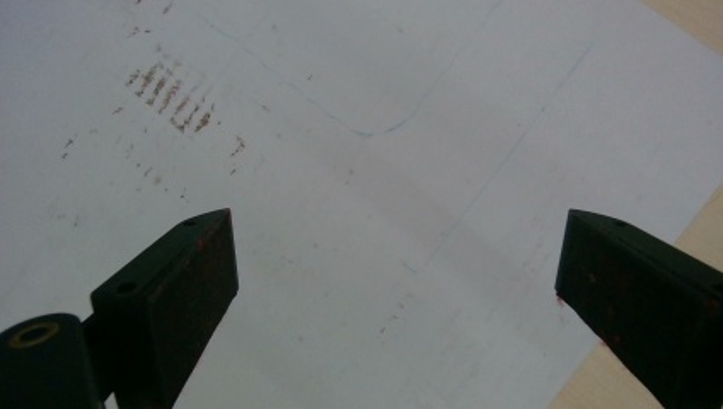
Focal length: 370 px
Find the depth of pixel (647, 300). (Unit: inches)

About 2.7 in.

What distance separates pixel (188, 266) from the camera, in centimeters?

About 7.1 cm.

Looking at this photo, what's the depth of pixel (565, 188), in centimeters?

About 24.3 cm.

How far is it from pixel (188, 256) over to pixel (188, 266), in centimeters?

About 0.2 cm.

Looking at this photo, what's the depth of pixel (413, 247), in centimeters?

About 24.5 cm.

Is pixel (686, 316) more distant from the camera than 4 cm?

Yes.

